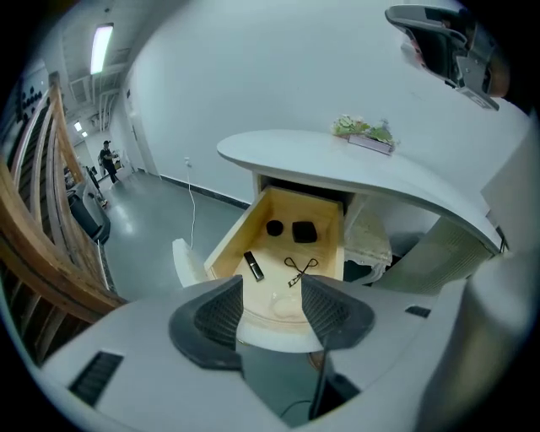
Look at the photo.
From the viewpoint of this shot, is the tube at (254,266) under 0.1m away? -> no
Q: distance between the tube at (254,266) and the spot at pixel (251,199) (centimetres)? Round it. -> approx. 89cm
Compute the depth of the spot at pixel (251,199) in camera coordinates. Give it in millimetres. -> approx. 1136mm
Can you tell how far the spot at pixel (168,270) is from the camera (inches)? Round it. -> approx. 31in
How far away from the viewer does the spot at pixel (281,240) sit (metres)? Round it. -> approx. 0.36m
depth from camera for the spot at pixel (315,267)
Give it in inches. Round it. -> approx. 11in
